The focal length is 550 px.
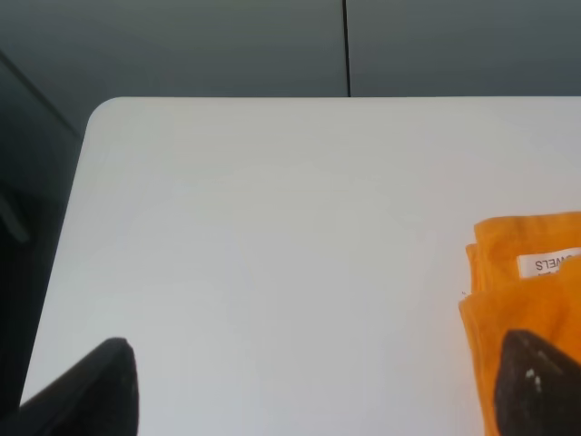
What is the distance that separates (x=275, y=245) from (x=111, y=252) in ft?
0.48

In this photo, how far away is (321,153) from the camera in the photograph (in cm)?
50.1

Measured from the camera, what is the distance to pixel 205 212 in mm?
492

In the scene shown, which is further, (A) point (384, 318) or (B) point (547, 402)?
(A) point (384, 318)

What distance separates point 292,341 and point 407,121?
22.2cm

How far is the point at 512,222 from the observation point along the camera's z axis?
426mm

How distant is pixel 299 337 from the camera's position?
0.44 meters

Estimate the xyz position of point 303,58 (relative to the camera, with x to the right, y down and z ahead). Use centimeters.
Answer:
(1.6, -18.0, 63.4)

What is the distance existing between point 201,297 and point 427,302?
184 mm

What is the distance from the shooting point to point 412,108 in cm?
50.6

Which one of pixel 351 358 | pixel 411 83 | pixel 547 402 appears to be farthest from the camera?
pixel 411 83

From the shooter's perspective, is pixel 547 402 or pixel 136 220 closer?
pixel 547 402

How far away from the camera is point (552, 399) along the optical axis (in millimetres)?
90

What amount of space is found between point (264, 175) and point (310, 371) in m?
0.18

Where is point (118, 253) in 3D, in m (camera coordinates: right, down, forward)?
(-0.150, 0.033, 0.487)

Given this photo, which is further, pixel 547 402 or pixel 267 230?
pixel 267 230

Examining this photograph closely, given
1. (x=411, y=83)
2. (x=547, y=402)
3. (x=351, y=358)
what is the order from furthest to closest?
(x=411, y=83)
(x=351, y=358)
(x=547, y=402)

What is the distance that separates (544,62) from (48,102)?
61.1 cm

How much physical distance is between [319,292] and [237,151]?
15.5cm

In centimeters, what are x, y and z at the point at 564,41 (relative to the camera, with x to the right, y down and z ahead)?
(29.0, -18.4, 58.7)

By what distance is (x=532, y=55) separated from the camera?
61.0 cm

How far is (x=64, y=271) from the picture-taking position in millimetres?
486

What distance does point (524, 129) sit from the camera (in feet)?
1.59
